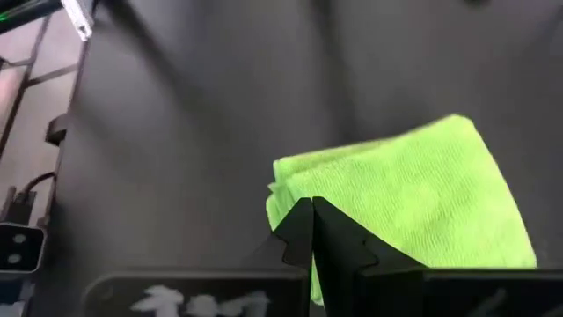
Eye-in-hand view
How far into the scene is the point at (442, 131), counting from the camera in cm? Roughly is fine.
The range from the camera to the point at (442, 131) is 20 centimeters.

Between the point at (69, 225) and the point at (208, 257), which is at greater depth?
Ranking the point at (69, 225) and the point at (208, 257) by depth, the farther comes out as the point at (69, 225).

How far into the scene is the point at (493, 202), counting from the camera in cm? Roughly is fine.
The picture puts the point at (493, 202) at a depth of 18 centimeters.

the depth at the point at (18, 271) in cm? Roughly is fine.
The camera is separated from the point at (18, 271) by 26 centimeters.

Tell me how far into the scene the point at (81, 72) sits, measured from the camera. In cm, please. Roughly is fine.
The point at (81, 72) lies at roughly 39 centimeters from the camera.

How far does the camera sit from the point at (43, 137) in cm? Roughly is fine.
The point at (43, 137) lies at roughly 37 centimeters from the camera.

